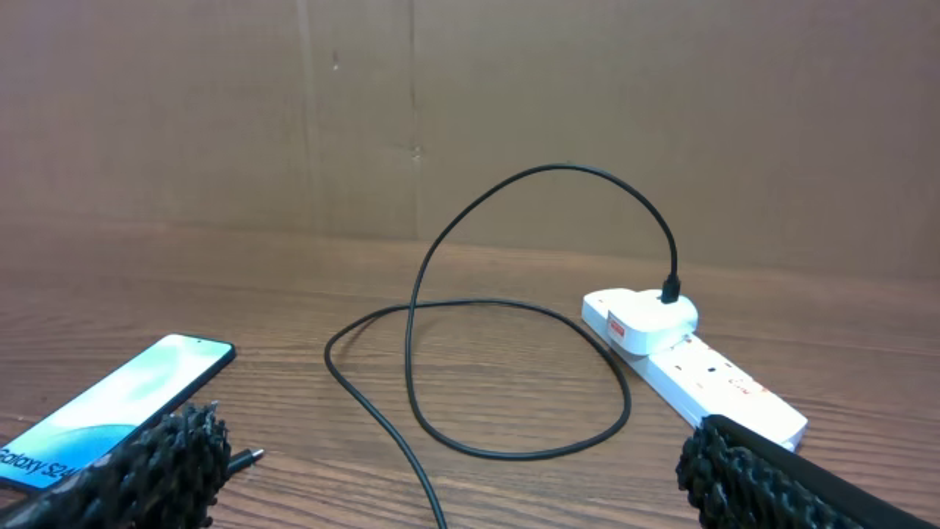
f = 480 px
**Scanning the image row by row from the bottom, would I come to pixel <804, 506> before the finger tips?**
Yes

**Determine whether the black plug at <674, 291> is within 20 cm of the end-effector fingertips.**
No

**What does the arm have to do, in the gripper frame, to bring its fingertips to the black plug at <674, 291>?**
Right 16.9 cm / down 11.2 cm / forward 27.3 cm

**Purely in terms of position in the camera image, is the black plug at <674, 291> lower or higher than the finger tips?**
Higher

